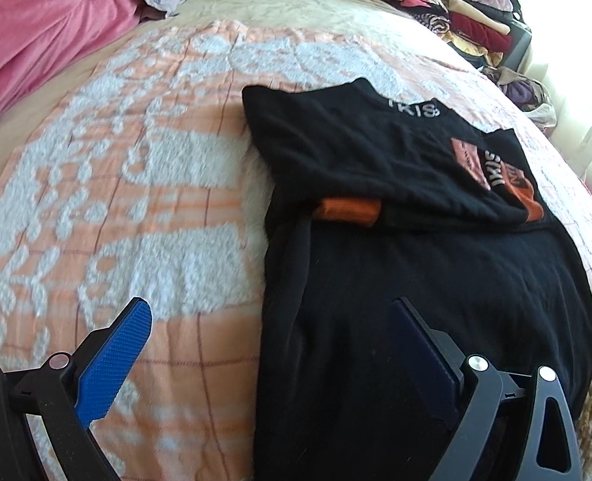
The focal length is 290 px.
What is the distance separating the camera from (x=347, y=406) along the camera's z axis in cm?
13.6

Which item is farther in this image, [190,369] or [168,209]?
[168,209]

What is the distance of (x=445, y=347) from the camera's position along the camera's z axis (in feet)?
0.258

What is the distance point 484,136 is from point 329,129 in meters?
0.287

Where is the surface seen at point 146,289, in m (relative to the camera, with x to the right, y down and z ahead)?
(-0.088, 0.031, 0.155)

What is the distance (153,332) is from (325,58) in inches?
18.46

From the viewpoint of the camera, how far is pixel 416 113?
1.091 feet

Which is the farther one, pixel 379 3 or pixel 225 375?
pixel 379 3

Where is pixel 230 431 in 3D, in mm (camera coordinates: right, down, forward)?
(-31, 102, 127)

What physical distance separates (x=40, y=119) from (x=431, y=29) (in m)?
1.758

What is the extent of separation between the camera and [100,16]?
353 millimetres

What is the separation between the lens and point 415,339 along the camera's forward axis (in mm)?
89

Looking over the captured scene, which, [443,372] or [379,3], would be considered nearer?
[443,372]

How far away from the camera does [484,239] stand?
0.224 m

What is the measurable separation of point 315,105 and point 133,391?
10.92 inches

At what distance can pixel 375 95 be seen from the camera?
12.71 inches

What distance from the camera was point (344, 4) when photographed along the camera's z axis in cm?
87.2

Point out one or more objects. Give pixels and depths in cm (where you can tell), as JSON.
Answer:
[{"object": "black garment", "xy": [414, 295]}, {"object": "orange cuff", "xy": [346, 209], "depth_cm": 19.4}]
